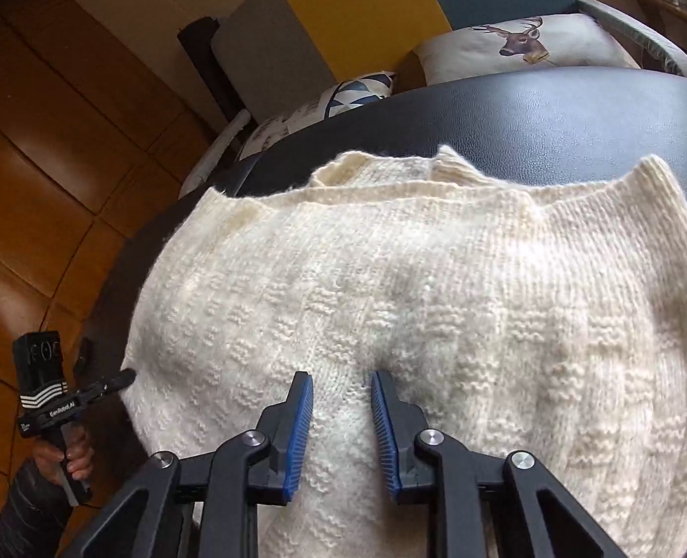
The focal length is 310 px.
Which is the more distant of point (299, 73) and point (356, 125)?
point (299, 73)
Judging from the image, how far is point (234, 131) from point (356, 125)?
approximately 78.0 centimetres
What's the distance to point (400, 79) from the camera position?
approximately 69.6 centimetres
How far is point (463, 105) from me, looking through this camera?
approximately 26.0 centimetres
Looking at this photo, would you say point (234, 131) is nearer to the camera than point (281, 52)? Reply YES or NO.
NO
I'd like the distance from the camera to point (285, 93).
approximately 84.5 centimetres
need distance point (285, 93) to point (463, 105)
approximately 78.8 centimetres
